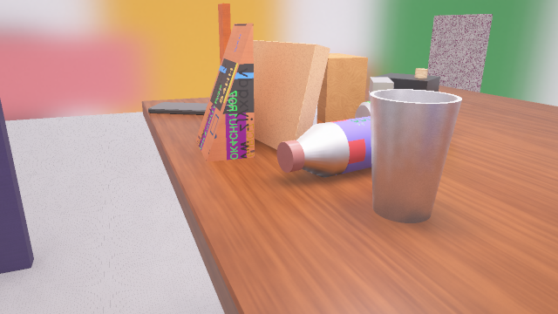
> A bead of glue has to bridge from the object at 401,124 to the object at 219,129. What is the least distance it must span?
6.3 inches
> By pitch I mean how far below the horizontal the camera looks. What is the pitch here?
18°
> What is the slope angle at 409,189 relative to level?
84°
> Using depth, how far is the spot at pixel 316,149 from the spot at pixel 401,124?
4.3 inches
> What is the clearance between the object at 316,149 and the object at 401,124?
1.8 inches
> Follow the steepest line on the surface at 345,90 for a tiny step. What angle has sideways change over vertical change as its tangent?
0°
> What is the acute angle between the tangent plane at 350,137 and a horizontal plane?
52°
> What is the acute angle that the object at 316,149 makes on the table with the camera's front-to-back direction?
58°
